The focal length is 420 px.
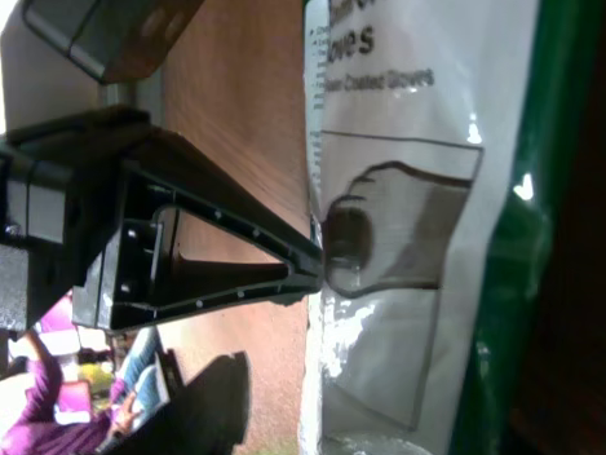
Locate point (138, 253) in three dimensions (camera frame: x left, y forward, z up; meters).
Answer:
(0.055, 0.144, -0.009)

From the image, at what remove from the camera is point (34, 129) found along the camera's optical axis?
0.132m

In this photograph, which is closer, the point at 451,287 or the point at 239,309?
the point at 451,287

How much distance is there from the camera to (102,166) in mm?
121

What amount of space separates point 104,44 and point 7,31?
0.025m

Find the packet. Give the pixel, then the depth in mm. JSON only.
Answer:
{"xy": [408, 253], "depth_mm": 74}

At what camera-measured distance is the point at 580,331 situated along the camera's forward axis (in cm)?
8.2

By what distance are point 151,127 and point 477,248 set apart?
0.129 meters

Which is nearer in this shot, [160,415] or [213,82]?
[160,415]

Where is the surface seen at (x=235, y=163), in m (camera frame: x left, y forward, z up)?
(0.042, 0.267, 0.040)

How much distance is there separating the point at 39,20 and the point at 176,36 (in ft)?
0.152

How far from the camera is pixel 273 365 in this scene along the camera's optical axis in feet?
0.778

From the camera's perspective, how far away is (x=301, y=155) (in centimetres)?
18.5

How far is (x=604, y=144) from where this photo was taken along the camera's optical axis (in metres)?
0.076

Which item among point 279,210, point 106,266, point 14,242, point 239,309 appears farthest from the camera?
point 239,309

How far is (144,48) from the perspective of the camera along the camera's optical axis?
133 mm

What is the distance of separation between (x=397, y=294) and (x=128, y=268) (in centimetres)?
10.2

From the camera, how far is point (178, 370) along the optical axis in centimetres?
53.2
